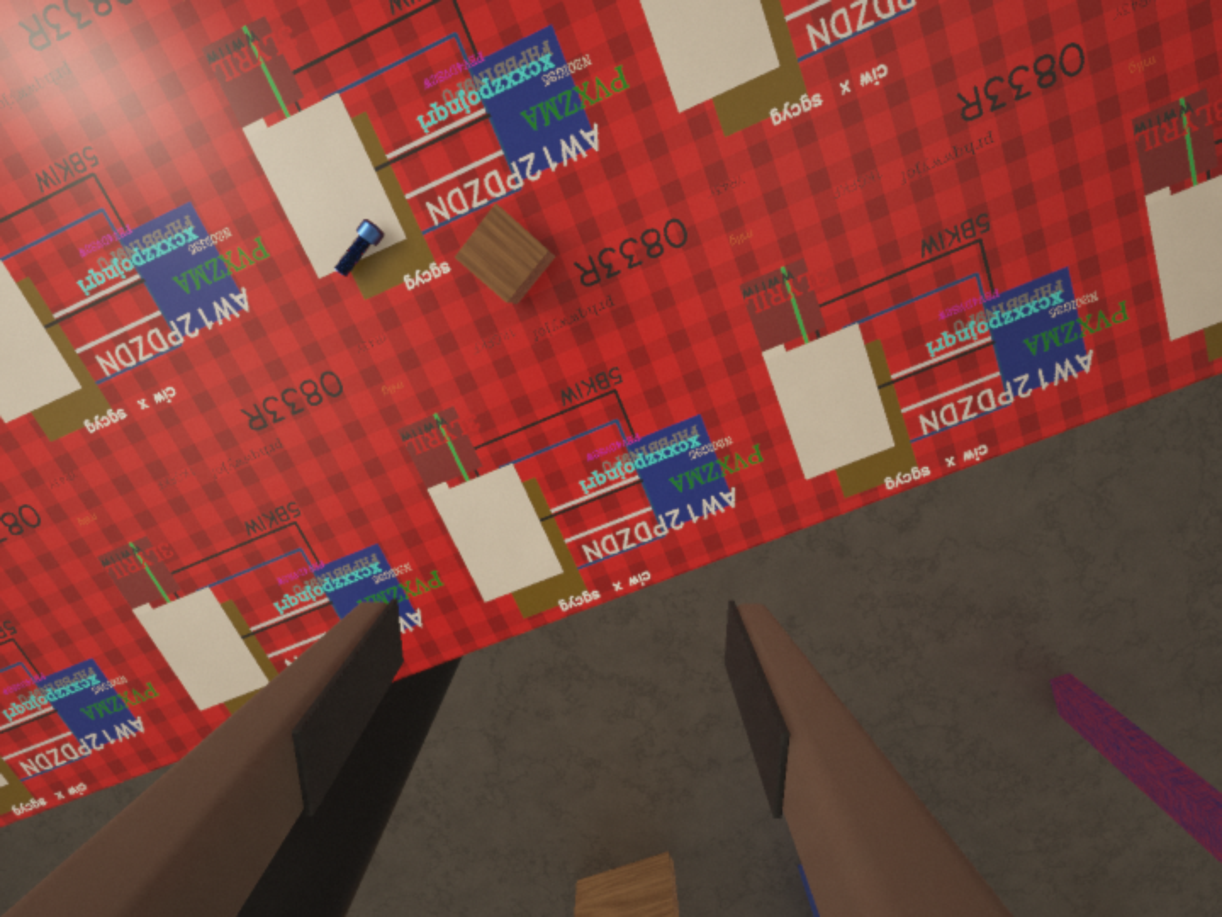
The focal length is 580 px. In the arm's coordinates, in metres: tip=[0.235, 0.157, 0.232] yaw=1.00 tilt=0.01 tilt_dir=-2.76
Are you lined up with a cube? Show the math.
Cube: pixel (504, 255)
Where the gripper would land: (591, 466)
Error right in the picture ~ -0.030 m
Error up in the picture ~ 0.086 m
Picture right, in the arm's axes = (cos(yaw), sin(yaw)) = (cos(1.00), sin(1.00)) = (0.540, 0.841)
Picture up, in the arm's axes = (-sin(yaw), cos(yaw)) = (-0.841, 0.540)
Move = error right * picture right + error up * picture up = -0.030 * (0.540, 0.841) + 0.086 * (-0.841, 0.540) = (-0.089, 0.021) m
Target = tip + move = (0.235, 0.157) + (-0.089, 0.021) = (0.146, 0.178) m
Length of the move = sqrt((-0.089)**2 + 0.021**2) = 0.091 m
Lined up (within 0.02 m)? 0.091 >= 0.02, so no
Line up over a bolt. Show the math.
Bolt: pixel (358, 247)
Where the gripper would land: (591, 466)
Error right in the picture ~ -0.091 m
Error up in the picture ~ 0.090 m
Picture right, in the arm's axes = (cos(yaw), sin(yaw)) = (cos(1.00), sin(1.00)) = (0.540, 0.841)
Picture up, in the arm's axes = (-sin(yaw), cos(yaw)) = (-0.841, 0.540)
Move = error right * picture right + error up * picture up = -0.091 * (0.540, 0.841) + 0.090 * (-0.841, 0.540) = (-0.125, -0.028) m
Target = tip + move = (0.235, 0.157) + (-0.125, -0.028) = (0.110, 0.129) m
Length of the move = sqrt((-0.125)**2 + (-0.028)**2) = 0.128 m
Lined up to begin with (within 0.02 m)? 0.128 >= 0.02, so no
